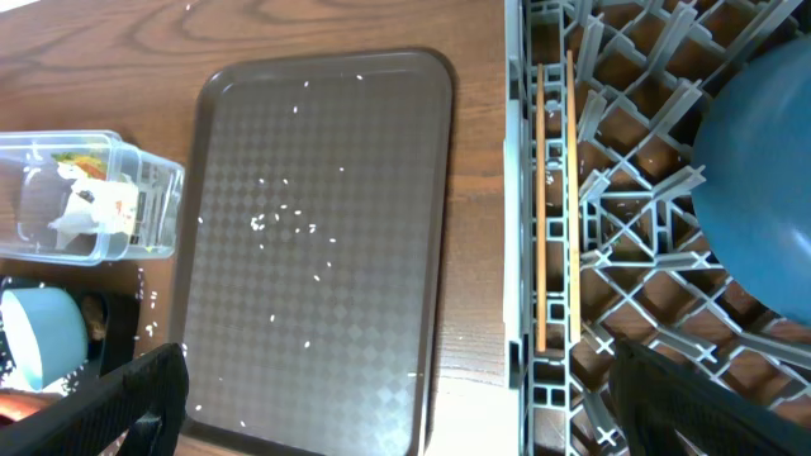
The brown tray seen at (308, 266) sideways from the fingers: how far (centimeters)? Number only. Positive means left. 9.7
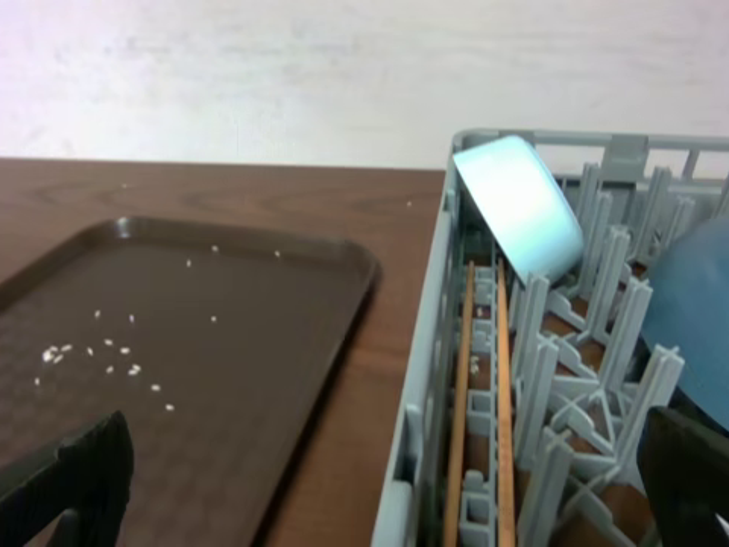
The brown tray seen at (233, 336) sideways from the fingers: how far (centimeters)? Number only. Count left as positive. 11.7
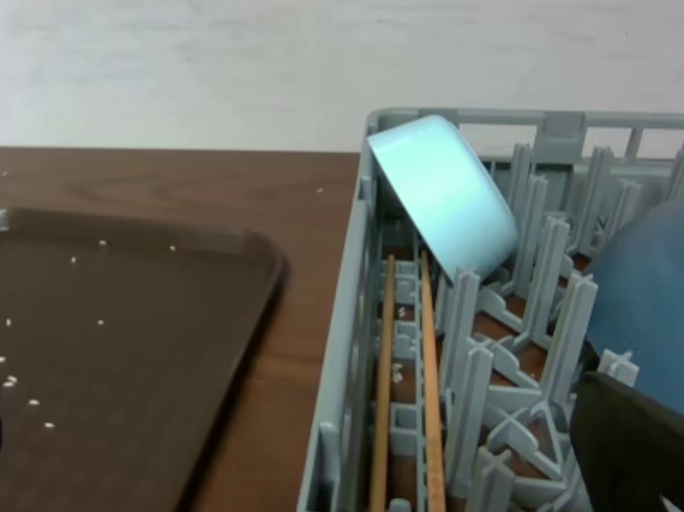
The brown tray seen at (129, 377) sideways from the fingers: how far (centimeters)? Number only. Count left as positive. 9.8
